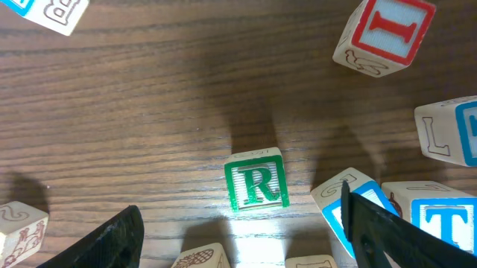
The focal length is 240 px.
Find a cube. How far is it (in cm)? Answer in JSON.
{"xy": [256, 178], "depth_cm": 12.2}
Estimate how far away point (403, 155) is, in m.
0.14
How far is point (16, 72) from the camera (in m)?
0.17
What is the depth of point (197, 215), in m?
0.16
